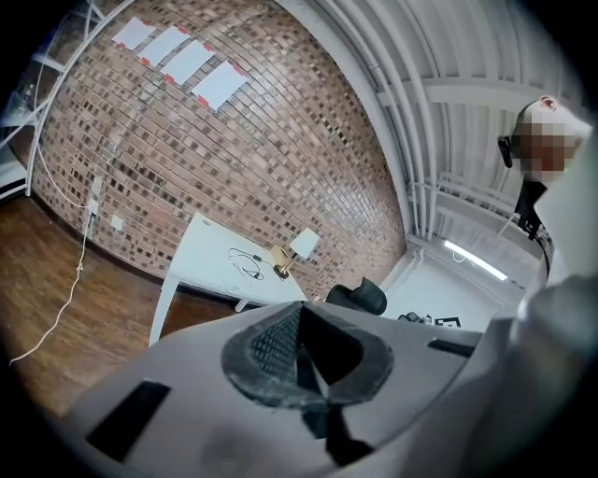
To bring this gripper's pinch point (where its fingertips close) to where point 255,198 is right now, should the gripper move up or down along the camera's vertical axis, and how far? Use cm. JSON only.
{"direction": "up", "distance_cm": 31.8}

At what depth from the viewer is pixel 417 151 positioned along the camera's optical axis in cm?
112.5

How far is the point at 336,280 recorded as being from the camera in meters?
2.069

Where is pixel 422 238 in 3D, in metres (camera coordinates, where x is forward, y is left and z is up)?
(2.526, -2.687, -0.093)

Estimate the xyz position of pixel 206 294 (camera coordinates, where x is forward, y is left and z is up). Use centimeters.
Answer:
(114.8, 89.9, -57.8)

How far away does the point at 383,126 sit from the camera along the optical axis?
3.954ft

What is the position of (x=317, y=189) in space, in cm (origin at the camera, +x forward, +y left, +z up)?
(120.6, -15.1, 39.2)

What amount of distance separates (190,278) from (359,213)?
1.688m

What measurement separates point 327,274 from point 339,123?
5.659 ft

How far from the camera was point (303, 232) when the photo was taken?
96.2 cm

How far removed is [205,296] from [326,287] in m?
1.587

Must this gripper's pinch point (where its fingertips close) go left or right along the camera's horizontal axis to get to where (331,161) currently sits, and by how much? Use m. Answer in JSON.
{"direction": "right", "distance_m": 0.264}

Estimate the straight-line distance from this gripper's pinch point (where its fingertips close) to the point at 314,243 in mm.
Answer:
847

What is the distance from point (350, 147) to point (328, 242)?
3.325ft

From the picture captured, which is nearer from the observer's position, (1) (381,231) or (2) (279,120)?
(2) (279,120)

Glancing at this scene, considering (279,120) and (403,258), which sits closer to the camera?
(279,120)

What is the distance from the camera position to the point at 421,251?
8.290ft

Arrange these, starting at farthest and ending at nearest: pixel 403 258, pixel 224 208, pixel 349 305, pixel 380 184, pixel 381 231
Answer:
pixel 403 258 > pixel 381 231 > pixel 380 184 > pixel 224 208 > pixel 349 305

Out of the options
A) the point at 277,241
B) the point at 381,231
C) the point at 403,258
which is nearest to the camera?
the point at 277,241

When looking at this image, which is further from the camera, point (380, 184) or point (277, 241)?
point (380, 184)

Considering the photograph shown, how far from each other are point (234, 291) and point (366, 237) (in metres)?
1.900

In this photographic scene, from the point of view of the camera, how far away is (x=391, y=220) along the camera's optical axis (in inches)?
84.37

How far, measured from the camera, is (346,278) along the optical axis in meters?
2.192

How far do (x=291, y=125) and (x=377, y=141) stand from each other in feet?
3.388

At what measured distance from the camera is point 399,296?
2.745 metres

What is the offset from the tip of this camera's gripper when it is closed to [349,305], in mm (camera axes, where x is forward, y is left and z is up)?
(676, -298, -386)

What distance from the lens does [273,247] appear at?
4.059 ft
